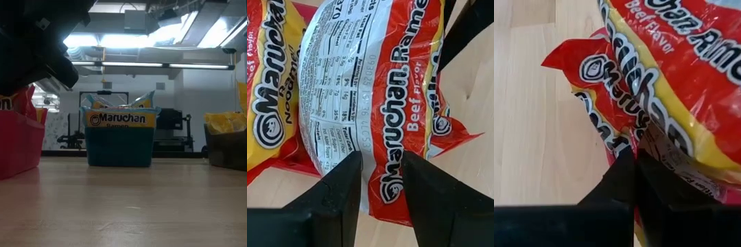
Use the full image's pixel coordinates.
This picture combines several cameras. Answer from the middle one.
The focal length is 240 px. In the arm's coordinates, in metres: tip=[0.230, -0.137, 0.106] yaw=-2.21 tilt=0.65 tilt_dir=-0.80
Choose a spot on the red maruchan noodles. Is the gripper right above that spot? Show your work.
Red maruchan noodles: pixel (364, 94)
Spot straight below the gripper: (380, 159)
Gap right in the image ≈ -0.008 m
Gap up in the image ≈ 0.030 m
Image right, in the arm's axes = (cos(yaw), sin(yaw)) = (cos(-2.21), sin(-2.21)) = (-0.597, -0.803)
Image up, in the arm's axes = (-sin(yaw), cos(yaw)) = (0.803, -0.597)
Move = gap right × image right + gap up × image up = -0.008 × (-0.597, -0.803) + 0.030 × (0.803, -0.597) = (0.029, -0.011) m
Target = tip + move = (0.230, -0.137) + (0.029, -0.011) = (0.259, -0.148) m
Distance to move = √(0.029² + (-0.011)²) = 0.031 m
Lined up (within 0.02 m)? 0.031 ≥ 0.02, so no
